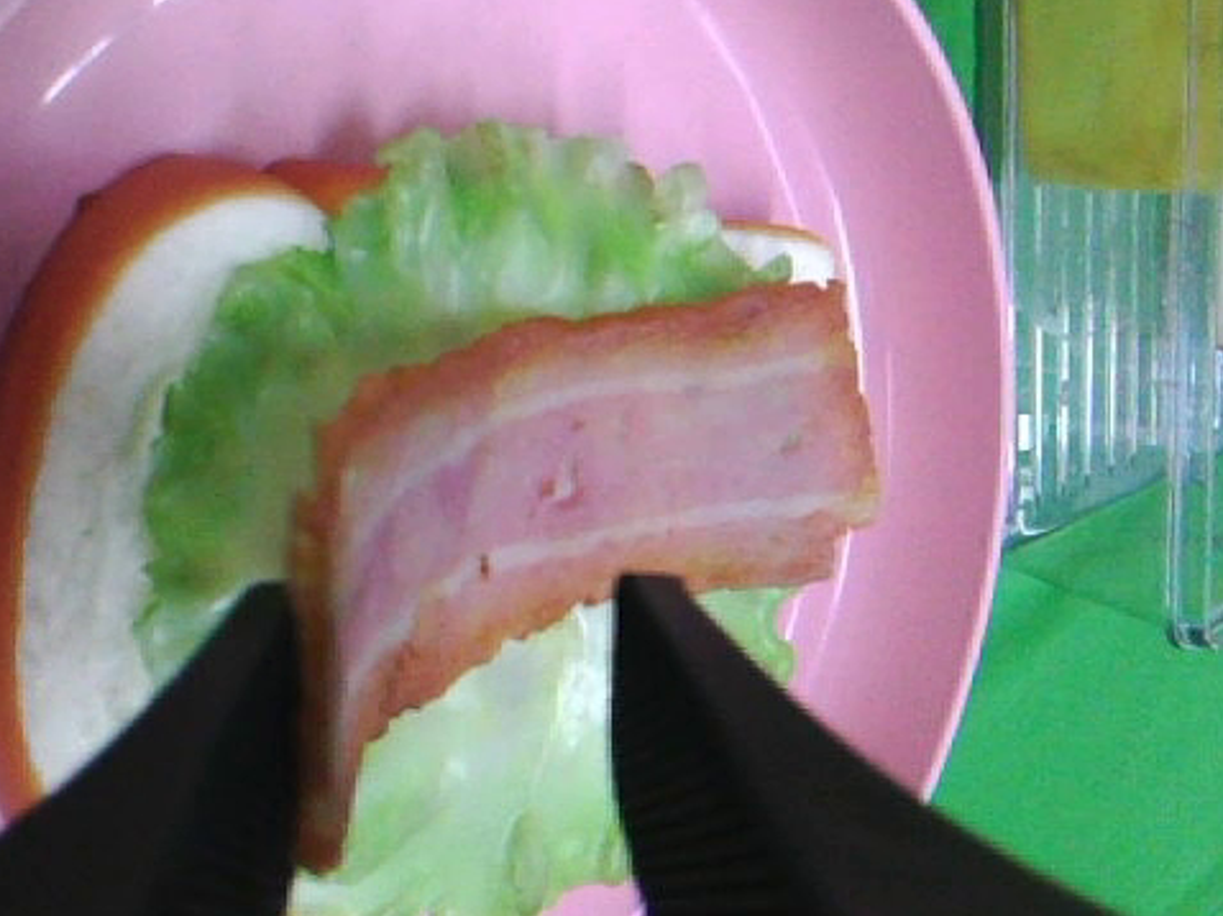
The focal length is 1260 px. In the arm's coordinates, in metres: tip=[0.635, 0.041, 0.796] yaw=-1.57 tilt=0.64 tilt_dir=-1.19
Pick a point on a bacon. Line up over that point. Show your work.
Bacon: pixel (589, 474)
Spot straight below the gripper: (391, 633)
Offset right in the image: about 0.047 m
Offset up in the image: about 0.005 m
Image right, in the arm's axes = (cos(yaw), sin(yaw)) = (cos(-1.57), sin(-1.57)) = (0.001, -1.000)
Image up, in the arm's axes = (-sin(yaw), cos(yaw)) = (1.000, 0.001)
Move = offset right * image right + offset up * image up = 0.047 * (0.001, -1.000) + 0.005 * (1.000, 0.001) = (0.005, -0.047) m
New position = tip + move = (0.635, 0.041) + (0.005, -0.047) = (0.640, -0.006) m
Length of the move = sqrt(0.005^2 + (-0.047)^2) = 0.047 m
Lined up already (within 0.02 m)? 0.047 >= 0.02, so no
